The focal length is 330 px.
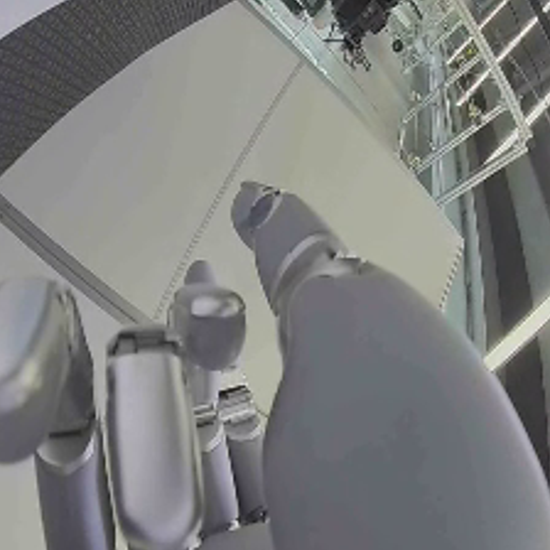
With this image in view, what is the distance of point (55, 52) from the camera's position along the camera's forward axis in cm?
23.1

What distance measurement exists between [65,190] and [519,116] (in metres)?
1.767

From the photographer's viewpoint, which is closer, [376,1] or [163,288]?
[163,288]

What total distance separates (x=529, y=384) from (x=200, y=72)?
2.662 metres

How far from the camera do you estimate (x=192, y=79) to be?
1.145 meters

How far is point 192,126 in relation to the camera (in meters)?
1.155

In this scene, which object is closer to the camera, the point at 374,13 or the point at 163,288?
the point at 163,288

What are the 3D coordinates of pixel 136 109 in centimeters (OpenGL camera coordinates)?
(-49.4, 48.0, -109.0)

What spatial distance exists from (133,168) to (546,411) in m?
2.759

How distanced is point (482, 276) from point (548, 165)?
1219mm

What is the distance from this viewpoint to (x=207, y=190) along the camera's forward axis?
1.179 metres

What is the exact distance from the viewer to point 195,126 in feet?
3.796

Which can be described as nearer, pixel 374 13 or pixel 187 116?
pixel 187 116

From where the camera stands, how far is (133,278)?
109.2 centimetres

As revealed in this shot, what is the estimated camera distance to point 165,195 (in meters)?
1.132

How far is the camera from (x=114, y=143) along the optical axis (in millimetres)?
1070

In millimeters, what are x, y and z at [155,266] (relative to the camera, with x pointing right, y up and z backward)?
(-414, 29, -1120)

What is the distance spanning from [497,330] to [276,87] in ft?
7.073

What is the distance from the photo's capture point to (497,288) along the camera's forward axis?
2352 mm

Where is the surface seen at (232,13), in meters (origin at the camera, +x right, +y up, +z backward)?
(-0.175, 0.819, -1.160)

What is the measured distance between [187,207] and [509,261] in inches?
101.34
